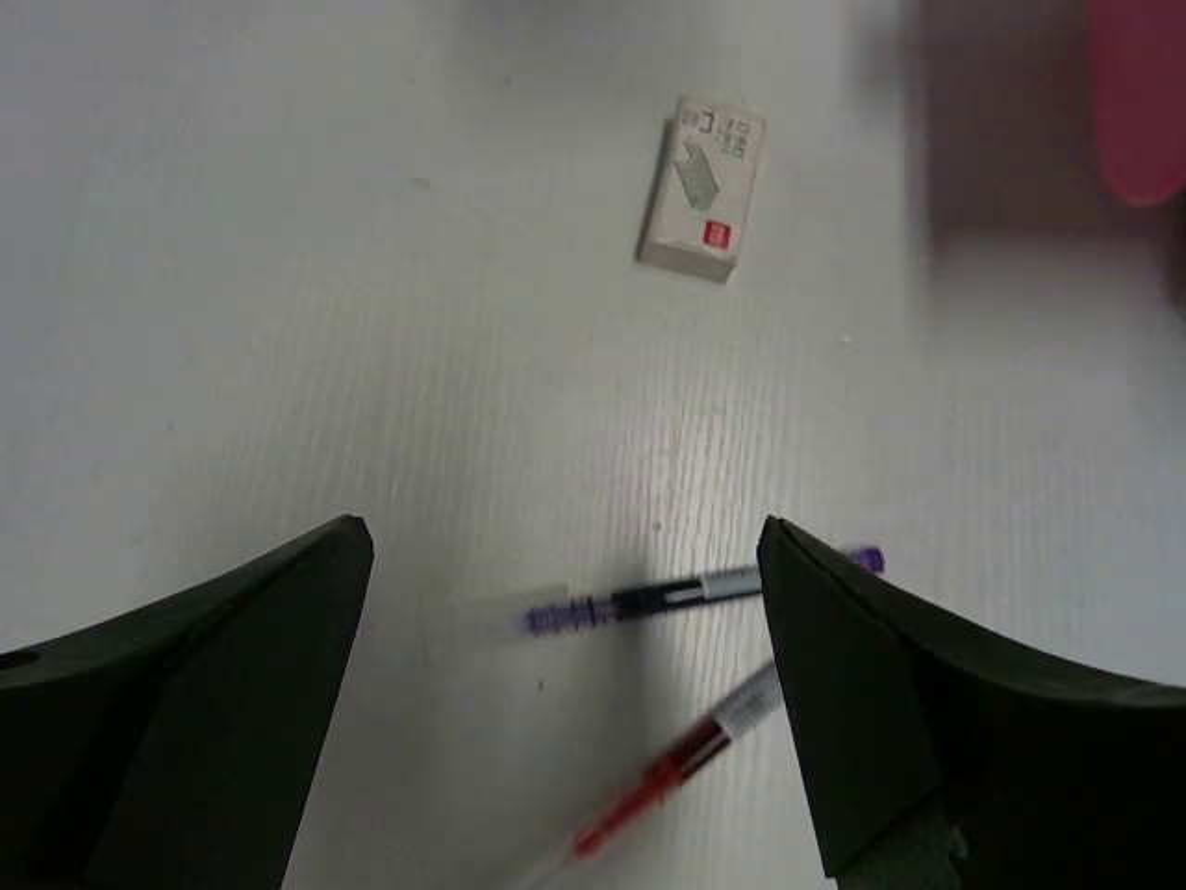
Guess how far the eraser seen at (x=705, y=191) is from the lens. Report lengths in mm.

232 mm.

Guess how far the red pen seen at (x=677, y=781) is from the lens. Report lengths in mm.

212 mm.

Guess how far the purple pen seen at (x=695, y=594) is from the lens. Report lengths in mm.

223 mm.

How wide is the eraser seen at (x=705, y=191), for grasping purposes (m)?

0.030 m.

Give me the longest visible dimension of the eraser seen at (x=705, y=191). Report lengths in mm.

56 mm.

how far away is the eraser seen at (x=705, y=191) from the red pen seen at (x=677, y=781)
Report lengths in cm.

18.1 cm.

